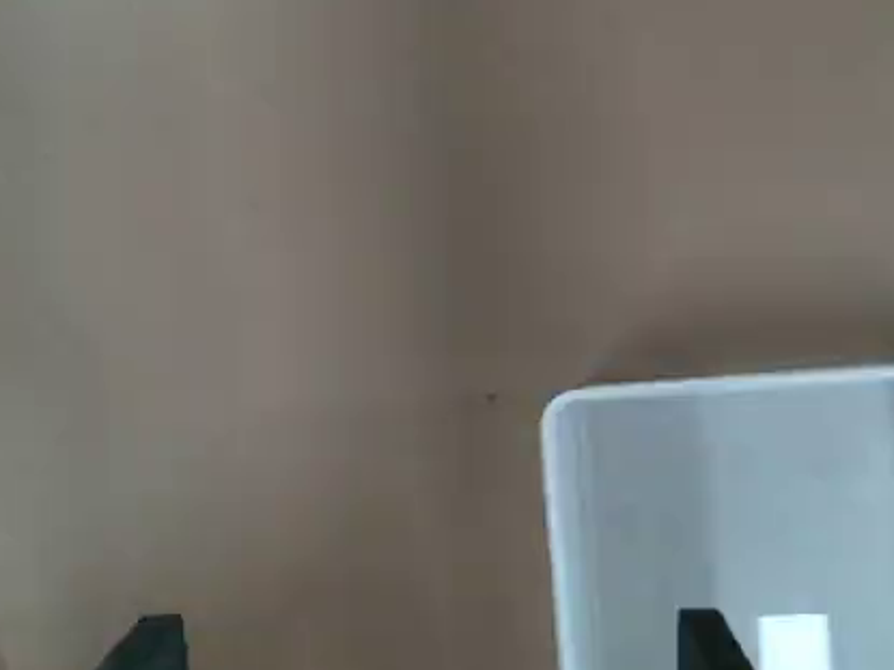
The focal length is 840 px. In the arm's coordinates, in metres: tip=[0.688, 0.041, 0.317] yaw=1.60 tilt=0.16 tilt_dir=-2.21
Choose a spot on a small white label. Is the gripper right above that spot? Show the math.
Small white label: pixel (795, 643)
Where the gripper would land: (542, 414)
Offset right in the picture ≈ 0.135 m
Offset up in the picture ≈ -0.123 m
Picture right, in the arm's axes = (cos(yaw), sin(yaw)) = (cos(1.60), sin(1.60)) = (-0.029, 1.000)
Picture up, in the arm's axes = (-sin(yaw), cos(yaw)) = (-1.000, -0.029)
Move = offset right × picture right + offset up × picture up = 0.135 × (-0.029, 1.000) + (-0.123) × (-1.000, -0.029) = (0.119, 0.139) m
Target = tip + move = (0.688, 0.041) + (0.119, 0.139) = (0.807, 0.180) m
Distance to move = √(0.119² + 0.139²) = 0.183 m
Lined up (within 0.02 m)? 0.183 ≥ 0.02, so no
